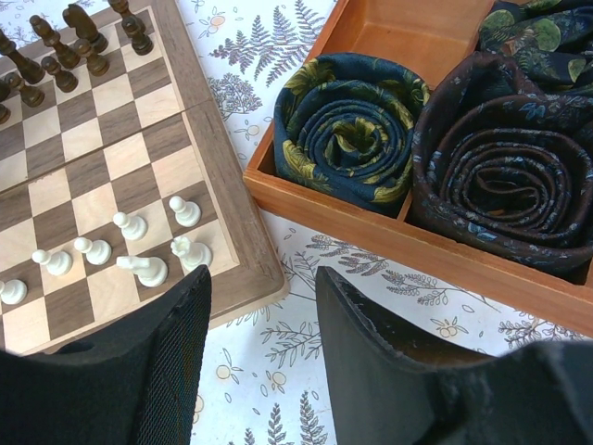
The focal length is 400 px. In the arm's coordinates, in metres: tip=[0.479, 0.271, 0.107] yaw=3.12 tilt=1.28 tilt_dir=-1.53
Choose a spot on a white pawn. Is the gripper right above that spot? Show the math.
White pawn: pixel (187, 210)
Spot straight below the gripper: (300, 321)
Error right in the picture ≈ -0.060 m
Error up in the picture ≈ 0.062 m
Picture right, in the arm's axes = (cos(yaw), sin(yaw)) = (cos(3.12), sin(3.12)) = (-1.000, 0.022)
Picture up, in the arm's axes = (-sin(yaw), cos(yaw)) = (-0.022, -1.000)
Move = error right × picture right + error up × picture up = -0.060 × (-1.000, 0.022) + 0.062 × (-0.022, -1.000) = (0.059, -0.063) m
Goal = tip + move = (0.479, 0.271) + (0.059, -0.063) = (0.538, 0.208) m
Length of the move = √(0.059² + (-0.063)²) = 0.086 m
Lined up (within 0.02 m)? 0.086 ≥ 0.02, so no
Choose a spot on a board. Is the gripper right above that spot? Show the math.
Board: pixel (121, 146)
Spot straight below the gripper: (300, 321)
Error right in the picture ≈ -0.119 m
Error up in the picture ≈ 0.122 m
Picture right, in the arm's axes = (cos(yaw), sin(yaw)) = (cos(3.12), sin(3.12)) = (-1.000, 0.022)
Picture up, in the arm's axes = (-sin(yaw), cos(yaw)) = (-0.022, -1.000)
Move = error right × picture right + error up × picture up = -0.119 × (-1.000, 0.022) + 0.122 × (-0.022, -1.000) = (0.116, -0.125) m
Goal = tip + move = (0.479, 0.271) + (0.116, -0.125) = (0.595, 0.146) m
Length of the move = √(0.116² + (-0.125)²) = 0.171 m
Lined up (within 0.02 m)? 0.171 ≥ 0.02, so no
